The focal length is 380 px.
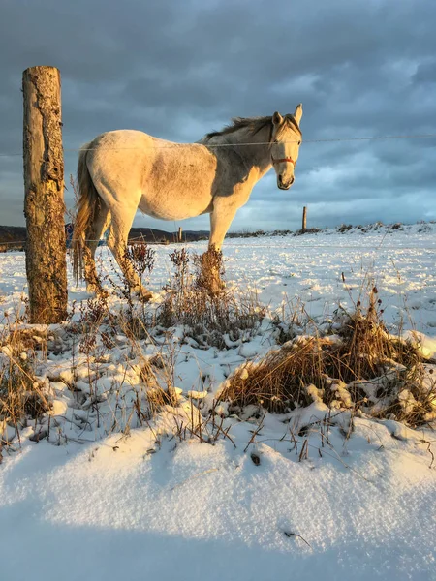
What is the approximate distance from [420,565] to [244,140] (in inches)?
216

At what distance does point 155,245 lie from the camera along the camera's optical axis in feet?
55.8

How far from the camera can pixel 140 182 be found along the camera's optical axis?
5.31 m

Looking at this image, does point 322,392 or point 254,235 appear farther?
point 254,235

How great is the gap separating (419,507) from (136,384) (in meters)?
1.62

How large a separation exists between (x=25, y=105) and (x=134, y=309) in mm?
2420

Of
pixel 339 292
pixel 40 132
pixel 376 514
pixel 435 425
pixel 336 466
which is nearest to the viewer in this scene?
pixel 376 514

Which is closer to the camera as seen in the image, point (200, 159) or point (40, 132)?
point (40, 132)

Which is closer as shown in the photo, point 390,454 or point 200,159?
point 390,454

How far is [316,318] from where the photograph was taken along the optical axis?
4051 millimetres

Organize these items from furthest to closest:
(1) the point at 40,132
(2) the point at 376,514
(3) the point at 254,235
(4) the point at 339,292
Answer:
1. (3) the point at 254,235
2. (4) the point at 339,292
3. (1) the point at 40,132
4. (2) the point at 376,514

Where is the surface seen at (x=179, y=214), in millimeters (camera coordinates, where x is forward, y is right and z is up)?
(5863, -583, 1159)

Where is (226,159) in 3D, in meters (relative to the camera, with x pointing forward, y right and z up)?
(5.75, 0.12, 1.96)

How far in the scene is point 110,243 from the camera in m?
5.50

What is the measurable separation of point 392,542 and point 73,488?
1252 mm

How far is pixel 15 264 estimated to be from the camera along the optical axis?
10.5 m

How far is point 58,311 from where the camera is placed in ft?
13.7

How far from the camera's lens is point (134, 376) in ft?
8.23

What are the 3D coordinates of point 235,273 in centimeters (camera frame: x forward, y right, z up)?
(736, 34, 32)

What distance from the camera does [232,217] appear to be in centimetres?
598

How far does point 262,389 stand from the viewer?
2.41 m

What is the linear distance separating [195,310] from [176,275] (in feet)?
2.13

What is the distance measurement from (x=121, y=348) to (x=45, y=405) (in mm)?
1095
